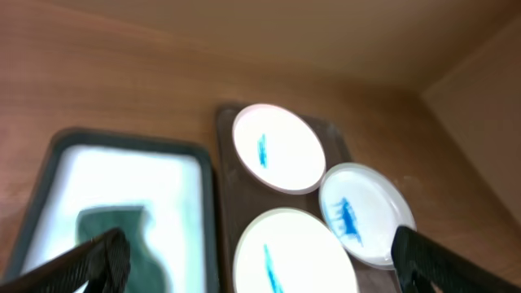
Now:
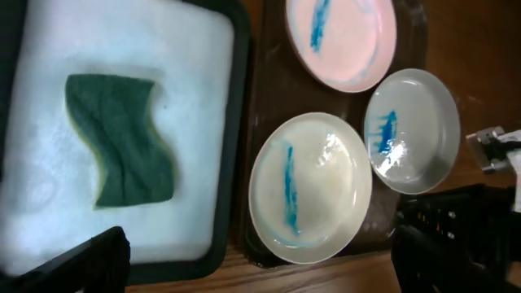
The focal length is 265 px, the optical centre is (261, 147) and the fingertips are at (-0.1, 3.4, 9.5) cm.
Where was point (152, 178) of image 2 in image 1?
[145, 285]
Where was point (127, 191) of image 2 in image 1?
out of view
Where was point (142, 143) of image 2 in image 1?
[135, 255]
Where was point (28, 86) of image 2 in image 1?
[48, 227]
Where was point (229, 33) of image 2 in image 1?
[197, 166]
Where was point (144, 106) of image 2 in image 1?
[136, 226]
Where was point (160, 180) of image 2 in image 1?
[153, 285]
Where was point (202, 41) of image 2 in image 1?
[177, 175]
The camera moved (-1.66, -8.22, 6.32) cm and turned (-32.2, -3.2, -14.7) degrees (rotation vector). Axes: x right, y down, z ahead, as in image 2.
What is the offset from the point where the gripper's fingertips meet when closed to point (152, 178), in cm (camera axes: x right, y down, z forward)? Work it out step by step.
In image 1: (145, 285)
Lens distortion: small
With the camera's turn undone = (145, 285) rotated by (32.2, 3.2, 14.7) degrees = (162, 98)
Parallax in y = 98 − 178 = -80 px
Pixels from centre = 98 − 147 = -49 px
Depth = (focal length × move down − pixels from centre × move ahead) / parallax = (265 × (-8.22) − (-49) × 6.32) / (-80) = (-2178.3 − (-309.68)) / (-80) = -1868.62 / (-80) = 23.4 cm
Right of the camera = (x − centre x) × depth / focal length = (152 − 261) × 23.4 / 265 = -9.6 cm
Down from the camera = (y − centre y) × depth / focal length = (178 − 147) × 23.4 / 265 = 2.7 cm
Offset = (right, down, depth) − fingertips = (-9.6, 2.7, 23.4) − (-0.1, 3.4, 9.5) = (-9.5, -0.7, 13.9) cm
Would the fingertips close on that exact spot? no
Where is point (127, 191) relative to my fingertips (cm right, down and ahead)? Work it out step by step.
In image 1: out of view, so can't triangulate
Estimated depth ≈ 23.0 cm
Right of the camera = (x − centre x) × depth / focal length = (127 − 261) × 23.0 / 265 = -11.6 cm
Down from the camera = (y − centre y) × depth / focal length = (191 − 147) × 23.0 / 265 = 3.8 cm
Offset = (right, down, depth) − fingertips = (-11.6, 3.8, 23.0) − (-0.1, 3.4, 9.5) = (-11.5, 0.4, 13.5) cm
Would the fingertips close on that exact spot? no
